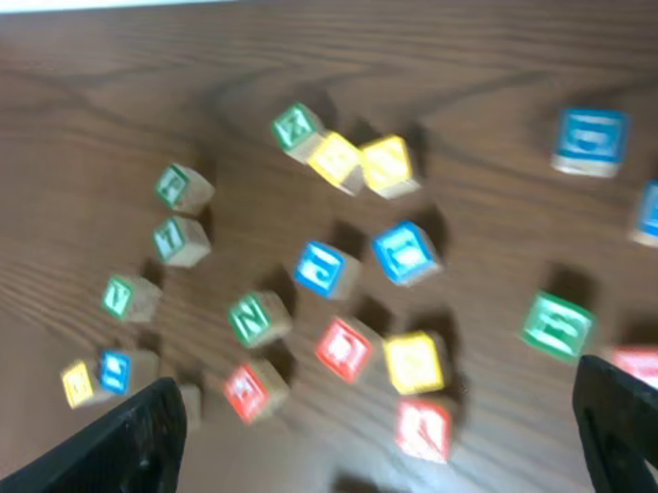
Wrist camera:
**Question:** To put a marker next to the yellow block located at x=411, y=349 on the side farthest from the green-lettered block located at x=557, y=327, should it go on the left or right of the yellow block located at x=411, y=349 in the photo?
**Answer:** left

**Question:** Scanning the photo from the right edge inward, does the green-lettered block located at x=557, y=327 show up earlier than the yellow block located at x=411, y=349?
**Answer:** yes

